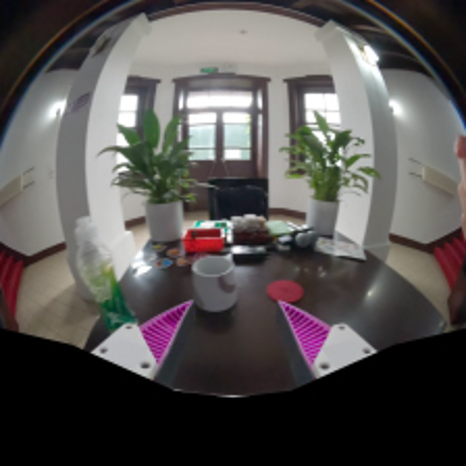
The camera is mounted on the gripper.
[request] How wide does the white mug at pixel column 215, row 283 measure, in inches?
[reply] about 3.3 in
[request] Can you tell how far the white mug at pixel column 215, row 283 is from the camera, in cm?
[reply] about 33.3 cm
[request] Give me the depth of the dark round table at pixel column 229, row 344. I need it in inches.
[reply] about 10.8 in
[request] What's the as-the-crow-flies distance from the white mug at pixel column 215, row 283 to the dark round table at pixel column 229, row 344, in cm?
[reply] about 11.8 cm
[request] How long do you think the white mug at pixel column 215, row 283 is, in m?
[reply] about 0.119 m
